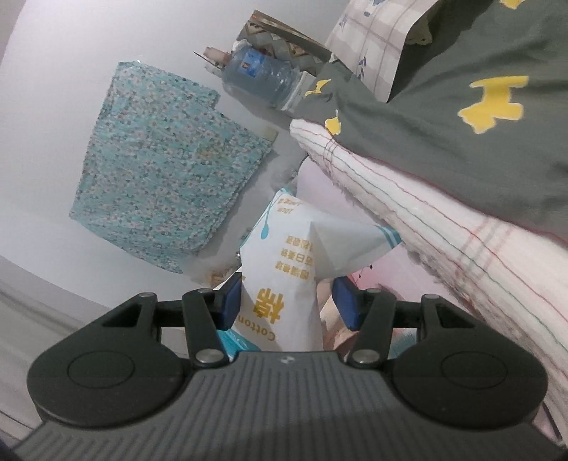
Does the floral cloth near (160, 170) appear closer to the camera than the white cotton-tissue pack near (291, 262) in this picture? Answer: no
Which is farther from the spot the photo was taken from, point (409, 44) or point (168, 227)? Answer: point (168, 227)
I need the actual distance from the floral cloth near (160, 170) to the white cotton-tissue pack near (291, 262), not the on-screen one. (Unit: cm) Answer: 173 cm
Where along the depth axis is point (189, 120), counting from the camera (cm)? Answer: 151 cm
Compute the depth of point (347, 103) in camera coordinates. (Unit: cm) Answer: 29 cm
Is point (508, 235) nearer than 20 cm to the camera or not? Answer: yes
